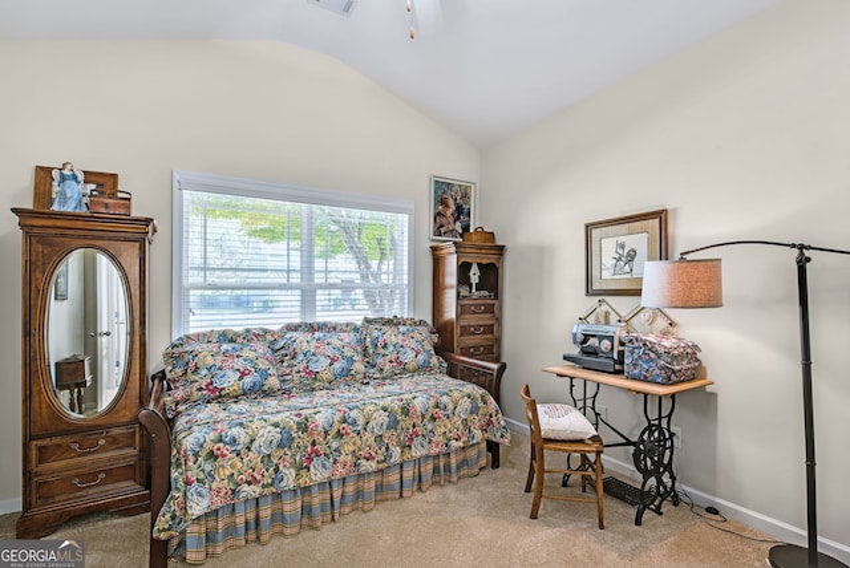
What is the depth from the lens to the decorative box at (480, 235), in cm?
393.9
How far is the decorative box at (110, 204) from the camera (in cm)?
250.0
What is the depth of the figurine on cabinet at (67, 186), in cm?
241.6
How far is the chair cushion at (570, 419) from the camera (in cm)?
241.2
